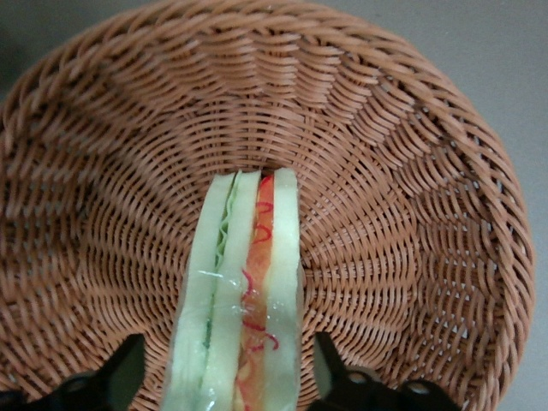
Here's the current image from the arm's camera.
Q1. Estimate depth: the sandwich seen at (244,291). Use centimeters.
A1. 14.2 centimeters

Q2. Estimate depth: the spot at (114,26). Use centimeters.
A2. 14.1 centimeters

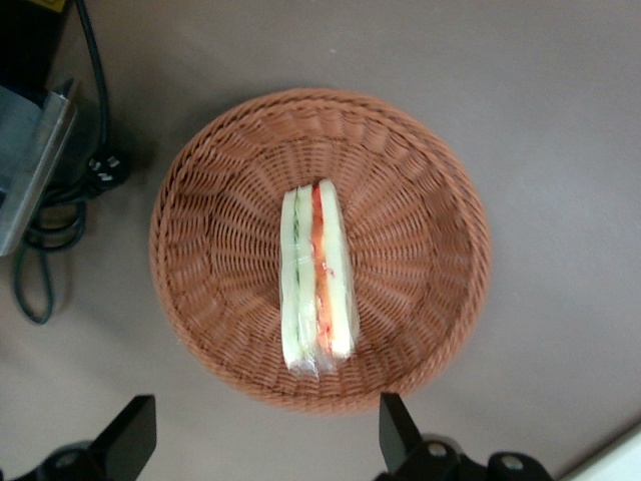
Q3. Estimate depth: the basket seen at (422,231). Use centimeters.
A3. 35.5 centimeters

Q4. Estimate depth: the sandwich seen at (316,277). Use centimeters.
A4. 29.6 centimeters

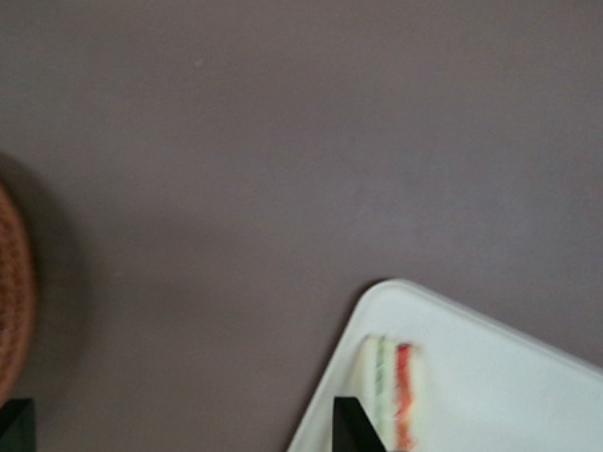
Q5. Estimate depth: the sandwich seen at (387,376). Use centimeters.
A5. 46.2 centimeters

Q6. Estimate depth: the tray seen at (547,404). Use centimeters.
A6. 47.9 centimeters

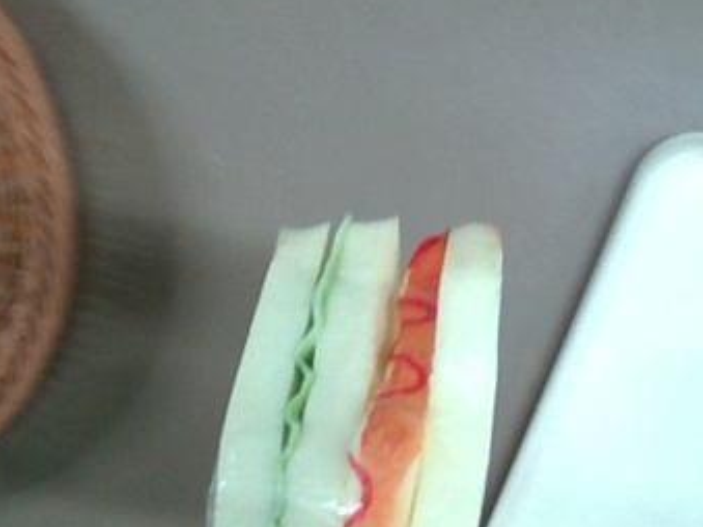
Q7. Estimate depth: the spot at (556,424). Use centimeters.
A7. 41.0 centimeters

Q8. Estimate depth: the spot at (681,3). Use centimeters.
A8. 38.8 centimeters

